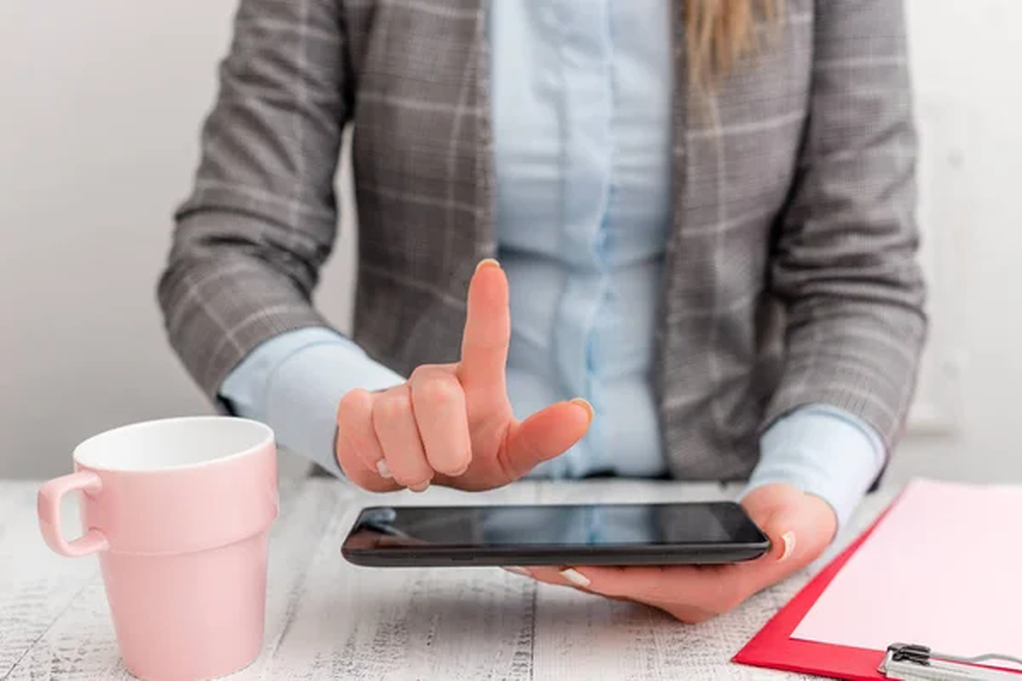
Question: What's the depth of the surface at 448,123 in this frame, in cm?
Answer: Roughly 100.6 cm

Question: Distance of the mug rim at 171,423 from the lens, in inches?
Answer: Roughly 29.1 in

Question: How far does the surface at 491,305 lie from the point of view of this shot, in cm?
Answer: Roughly 68.9 cm

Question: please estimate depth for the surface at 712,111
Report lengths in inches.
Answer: Roughly 39.6 in

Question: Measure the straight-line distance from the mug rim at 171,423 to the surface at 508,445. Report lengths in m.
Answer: Roughly 0.147 m

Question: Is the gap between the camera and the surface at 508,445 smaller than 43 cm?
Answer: No

